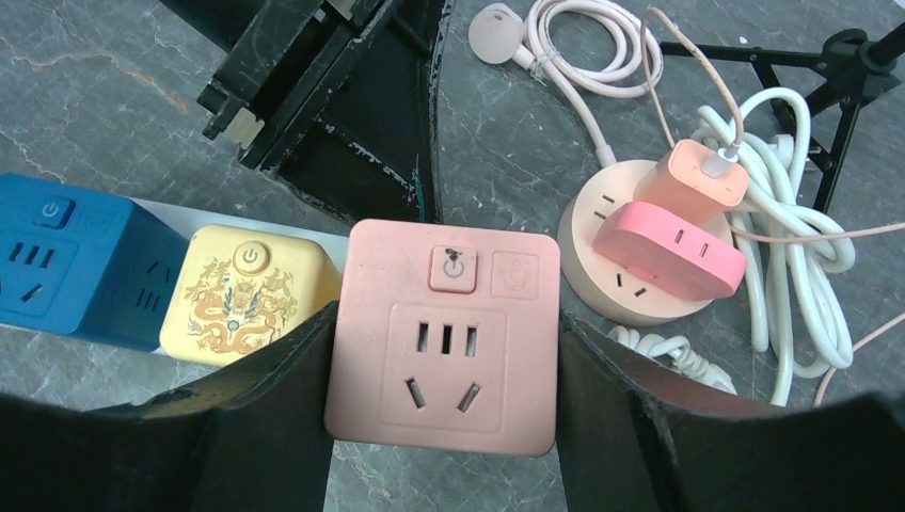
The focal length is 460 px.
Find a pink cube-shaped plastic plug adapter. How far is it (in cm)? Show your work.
Location: (444, 367)
Edges: (336, 327), (556, 347)
Apparent size = √((556 - 336)² + (347 - 327)²) = 221 px
Physical size ≈ 5.7 cm
Distance = focal length × physical size / apparent size = 460 × 5.7 / 221 = 11.9 cm
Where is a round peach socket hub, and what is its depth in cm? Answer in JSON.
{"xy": [626, 299], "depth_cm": 25.9}
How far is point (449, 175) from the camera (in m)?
0.306
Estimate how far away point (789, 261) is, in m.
0.248
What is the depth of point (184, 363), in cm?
25.7
